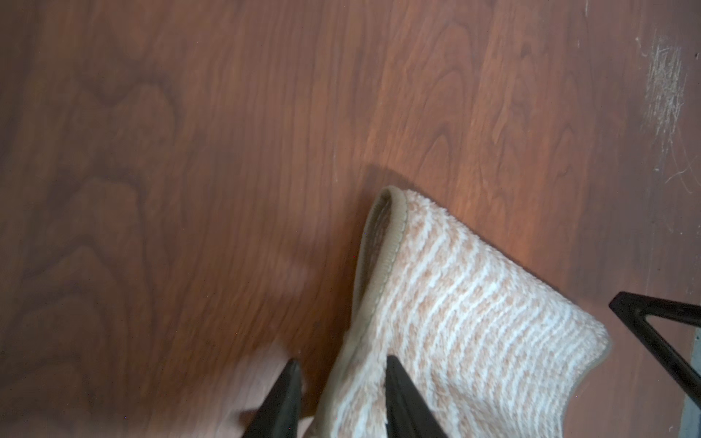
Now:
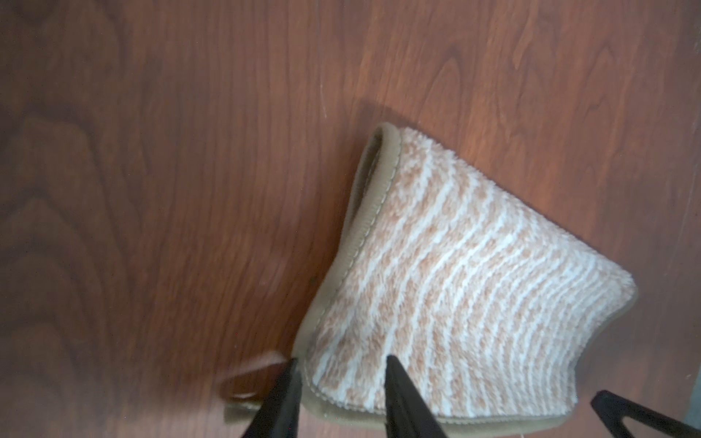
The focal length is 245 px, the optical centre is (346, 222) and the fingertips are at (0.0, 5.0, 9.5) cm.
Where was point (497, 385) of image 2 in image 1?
[498, 428]
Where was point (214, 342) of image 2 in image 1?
[223, 384]
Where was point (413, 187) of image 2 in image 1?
[418, 238]
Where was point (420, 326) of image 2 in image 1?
[420, 369]
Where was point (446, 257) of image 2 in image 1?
[440, 301]
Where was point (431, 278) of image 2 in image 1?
[428, 321]
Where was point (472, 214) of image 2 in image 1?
[460, 263]
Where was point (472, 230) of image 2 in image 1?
[461, 277]
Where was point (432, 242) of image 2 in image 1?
[428, 286]
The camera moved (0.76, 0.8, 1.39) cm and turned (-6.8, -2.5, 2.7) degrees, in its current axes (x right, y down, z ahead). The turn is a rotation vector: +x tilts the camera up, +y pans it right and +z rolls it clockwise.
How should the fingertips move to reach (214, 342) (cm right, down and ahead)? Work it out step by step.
In image 1: (223, 384)
Lens distortion: small
With the camera's turn undone = (223, 384) rotated by (6.8, 2.5, -2.7) degrees = (250, 347)
Disparity in x = 250 - 214 = 36 px
Pixels from centre = 250 - 346 = -96 px
Depth = (focal length * move right - pixels from centre * move ahead) / disparity = (245 * 0.76 - (-96) * 1.39) / 36 = (186.2 - (-133.44)) / 36 = 319.64 / 36 = 8.9 cm
Right of the camera: about -4.7 cm
Down from the camera: about 4.1 cm
From the fingertips = (right, down, depth) - fingertips = (-4.7, 4.1, 8.9) - (0.0, 5.0, 9.5) = (-4.7, -0.9, -0.6) cm
Would closing now pinch that exact spot? maybe
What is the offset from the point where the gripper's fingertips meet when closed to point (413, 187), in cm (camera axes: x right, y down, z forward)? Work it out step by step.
In image 1: (418, 238)
Lens distortion: small, but non-square pixels can throw off triangulation
Depth by eye: about 10.4 cm
Right of the camera = (x - centre x) * depth / focal length = (413 - 346) * 10.4 / 245 = 2.8 cm
Down from the camera = (y - centre y) * depth / focal length = (187 - 222) * 10.4 / 245 = -1.5 cm
From the fingertips = (right, down, depth) - fingertips = (2.8, -1.5, 10.4) - (0.0, 5.0, 9.5) = (2.8, -6.5, 0.9) cm
Would closing now pinch that exact spot? no
